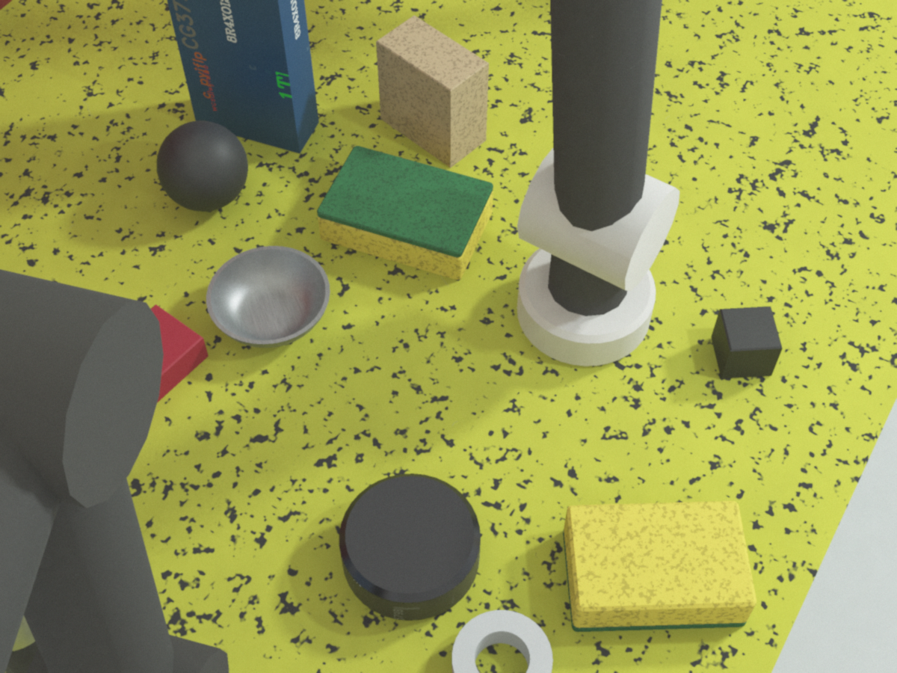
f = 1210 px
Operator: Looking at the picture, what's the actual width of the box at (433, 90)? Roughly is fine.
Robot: About 4 inches.
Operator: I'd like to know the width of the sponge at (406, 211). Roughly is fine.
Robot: About 3 inches.
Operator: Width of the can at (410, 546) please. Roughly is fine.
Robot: About 3 inches.
